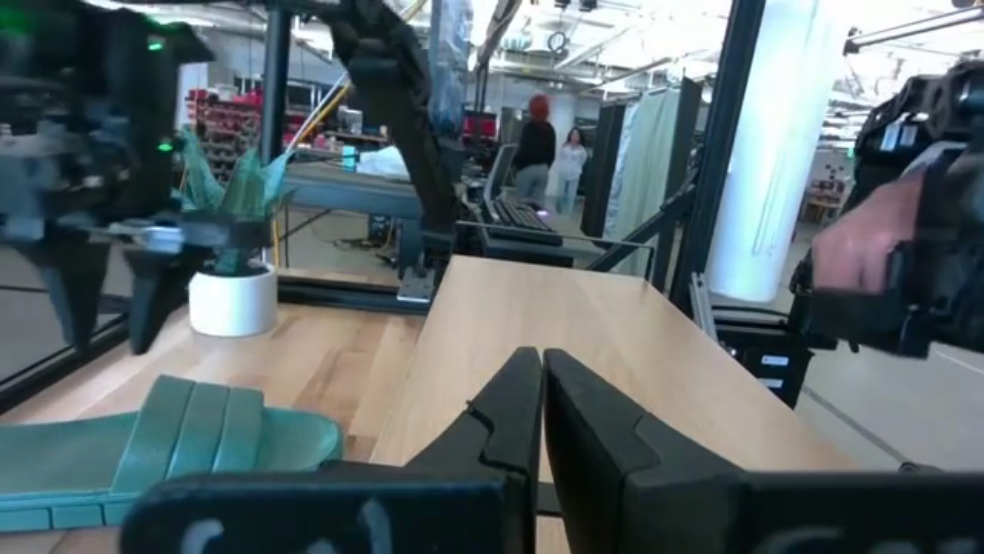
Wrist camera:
Estimate how far the teal slide located at column 80, row 467 sits to the left or right of the gripper tips. I need it in centimeters. Roughly is fine.

The side-to-side move that centers the gripper on the teal slide located at column 80, row 467 is 27 centimeters to the left.

How far past the fingertips, in the pointing direction, is the teal slide located at column 80, row 467, in centimeters? Roughly is fine.

The forward offset of the teal slide located at column 80, row 467 from the gripper's fingertips along the approach axis is 15 centimeters.

how far up or down should you move the gripper, in its own frame, to line up on the teal slide located at column 80, row 467, in centimeters? Roughly is fine.

The up/down offset of the teal slide located at column 80, row 467 from the tool axis, in the gripper frame, is 15 centimeters down.

